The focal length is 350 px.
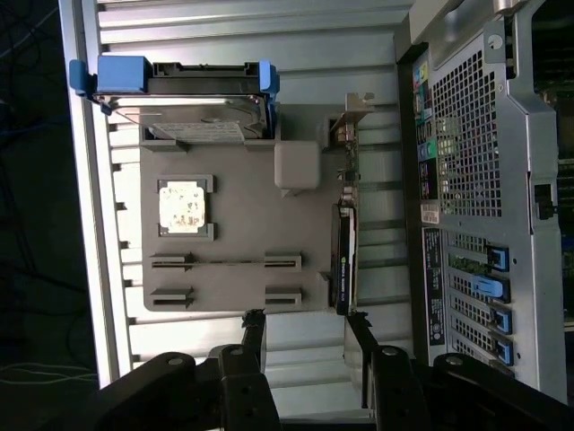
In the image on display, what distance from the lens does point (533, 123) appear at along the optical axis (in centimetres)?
19.3

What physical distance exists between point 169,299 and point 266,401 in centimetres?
27.9

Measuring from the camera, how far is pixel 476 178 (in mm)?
251

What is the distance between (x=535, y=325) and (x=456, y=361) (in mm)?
139

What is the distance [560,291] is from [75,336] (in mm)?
1370

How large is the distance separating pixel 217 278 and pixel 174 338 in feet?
0.266

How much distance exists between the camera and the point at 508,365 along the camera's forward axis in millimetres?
224

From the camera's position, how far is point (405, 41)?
1.038 ft

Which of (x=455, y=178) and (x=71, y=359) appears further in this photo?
(x=71, y=359)

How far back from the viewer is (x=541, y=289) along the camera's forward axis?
19.8cm

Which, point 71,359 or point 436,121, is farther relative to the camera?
point 71,359

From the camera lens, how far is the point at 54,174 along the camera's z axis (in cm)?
114.2

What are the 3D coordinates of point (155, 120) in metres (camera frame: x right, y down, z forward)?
(-0.091, -0.069, 0.247)

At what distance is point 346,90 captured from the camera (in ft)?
1.170

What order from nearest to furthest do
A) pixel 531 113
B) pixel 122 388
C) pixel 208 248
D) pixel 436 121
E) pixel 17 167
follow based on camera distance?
pixel 122 388 → pixel 531 113 → pixel 436 121 → pixel 208 248 → pixel 17 167

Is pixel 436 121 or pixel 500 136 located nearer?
pixel 500 136

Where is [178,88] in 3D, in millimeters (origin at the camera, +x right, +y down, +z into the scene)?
(-62, -76, 204)

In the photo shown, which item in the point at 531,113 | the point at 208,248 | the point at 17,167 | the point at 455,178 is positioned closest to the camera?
the point at 531,113

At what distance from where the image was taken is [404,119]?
34.3 centimetres

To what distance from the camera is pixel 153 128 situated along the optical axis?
275 mm

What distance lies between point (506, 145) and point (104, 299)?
1.239ft

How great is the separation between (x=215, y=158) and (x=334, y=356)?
0.786 feet

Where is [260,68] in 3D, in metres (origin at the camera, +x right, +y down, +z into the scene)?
(-0.014, -0.084, 0.195)
